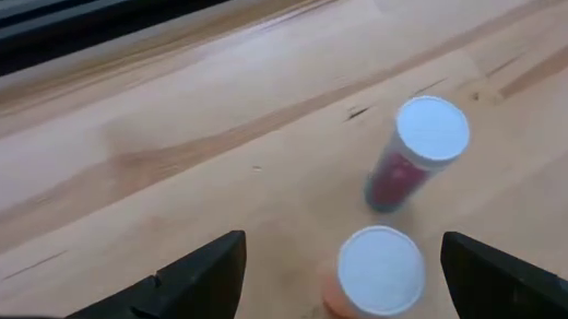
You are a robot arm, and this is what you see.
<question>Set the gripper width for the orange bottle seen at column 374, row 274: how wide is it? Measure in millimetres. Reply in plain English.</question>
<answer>In reality, the orange bottle seen at column 374, row 274 is 25 mm wide.</answer>
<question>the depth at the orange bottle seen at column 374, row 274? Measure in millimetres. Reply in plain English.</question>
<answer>Measured from the camera, the orange bottle seen at column 374, row 274 is 102 mm away.</answer>
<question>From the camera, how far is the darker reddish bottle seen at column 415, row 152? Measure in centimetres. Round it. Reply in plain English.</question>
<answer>The camera is separated from the darker reddish bottle seen at column 415, row 152 by 12 cm.</answer>
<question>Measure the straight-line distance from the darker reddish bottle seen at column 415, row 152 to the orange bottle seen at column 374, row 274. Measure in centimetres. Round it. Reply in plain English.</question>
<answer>From the darker reddish bottle seen at column 415, row 152 to the orange bottle seen at column 374, row 274 it is 4 cm.</answer>
